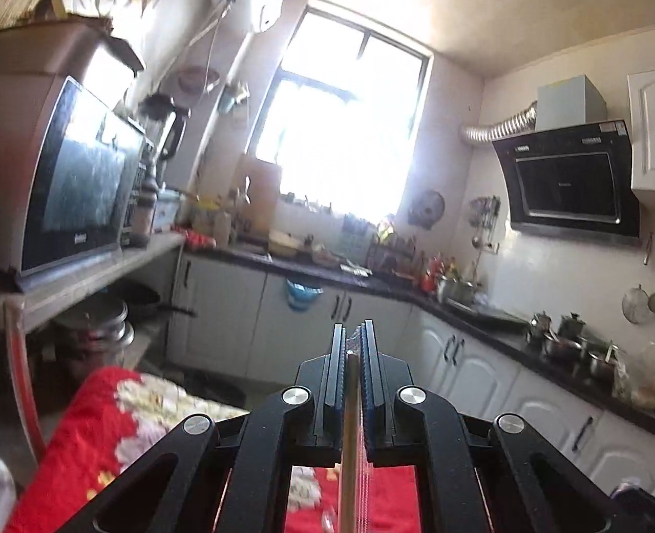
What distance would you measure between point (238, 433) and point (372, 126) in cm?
237.8

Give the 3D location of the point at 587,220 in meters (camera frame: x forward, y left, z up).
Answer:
(1.150, -1.267, 0.222)

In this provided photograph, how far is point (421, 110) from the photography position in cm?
216.1

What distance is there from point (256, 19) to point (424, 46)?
59.61 inches

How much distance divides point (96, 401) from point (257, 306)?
1.124m

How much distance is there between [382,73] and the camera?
7.037 ft

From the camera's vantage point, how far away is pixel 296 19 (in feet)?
5.980

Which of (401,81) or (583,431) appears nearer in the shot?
(583,431)

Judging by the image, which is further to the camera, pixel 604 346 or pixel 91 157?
pixel 604 346

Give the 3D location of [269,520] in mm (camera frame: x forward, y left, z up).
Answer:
(41, 11, -44)

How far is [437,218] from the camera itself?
224.5cm

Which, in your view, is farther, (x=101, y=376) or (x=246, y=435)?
(x=101, y=376)

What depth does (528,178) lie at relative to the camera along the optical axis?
4.778ft

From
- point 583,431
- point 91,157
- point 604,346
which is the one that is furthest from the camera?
point 604,346

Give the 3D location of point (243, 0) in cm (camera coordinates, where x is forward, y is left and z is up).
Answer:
(108.6, 43.6, 128.3)

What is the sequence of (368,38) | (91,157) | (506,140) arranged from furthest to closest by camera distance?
(368,38), (506,140), (91,157)

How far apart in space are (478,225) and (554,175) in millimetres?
851

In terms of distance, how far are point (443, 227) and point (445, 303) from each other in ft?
2.822

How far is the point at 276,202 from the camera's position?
6.649 feet

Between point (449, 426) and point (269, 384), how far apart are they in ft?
5.524

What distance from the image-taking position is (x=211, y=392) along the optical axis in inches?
54.69

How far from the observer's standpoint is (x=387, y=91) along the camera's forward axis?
2.167m

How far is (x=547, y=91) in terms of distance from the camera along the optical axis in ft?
4.029
